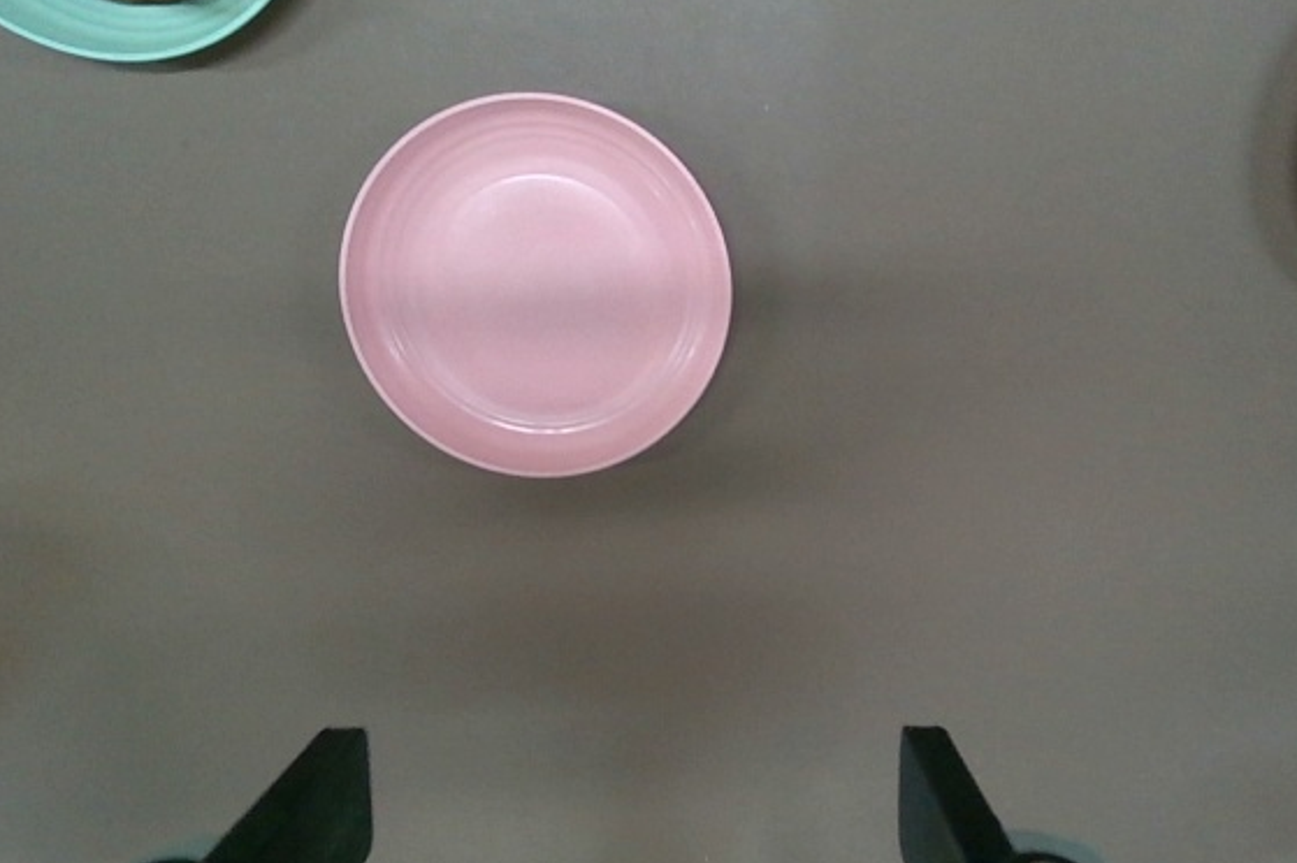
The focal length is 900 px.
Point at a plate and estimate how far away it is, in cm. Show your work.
Location: (539, 286)
Edges: (342, 285), (729, 285)
Size in the image = 729 - 342 = 387 px
True size: about 19.7 cm
Depth = focal length * true size / size in the image = 900 * 19.7 / 387 = 45.8 cm
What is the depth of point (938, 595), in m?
0.55
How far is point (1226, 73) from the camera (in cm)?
46.6
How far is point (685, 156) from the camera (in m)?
0.47
